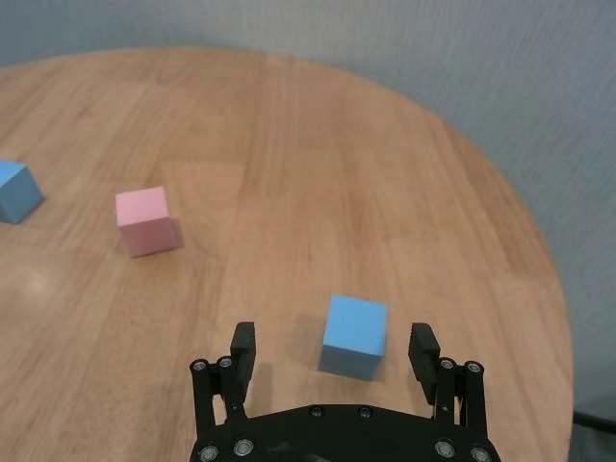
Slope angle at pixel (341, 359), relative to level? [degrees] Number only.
90
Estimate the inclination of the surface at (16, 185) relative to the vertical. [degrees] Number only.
1
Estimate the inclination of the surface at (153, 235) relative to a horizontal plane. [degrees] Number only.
90
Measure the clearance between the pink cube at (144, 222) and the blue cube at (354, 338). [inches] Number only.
4.5
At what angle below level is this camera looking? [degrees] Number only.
46
